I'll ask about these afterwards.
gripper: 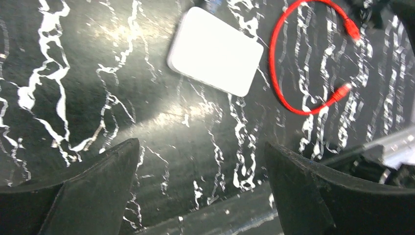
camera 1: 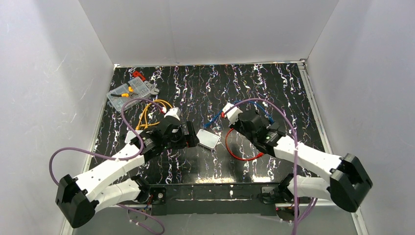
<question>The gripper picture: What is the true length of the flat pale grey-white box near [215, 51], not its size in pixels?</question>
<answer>0.108 metres</answer>
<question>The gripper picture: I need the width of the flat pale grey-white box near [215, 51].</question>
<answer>0.071 metres</answer>
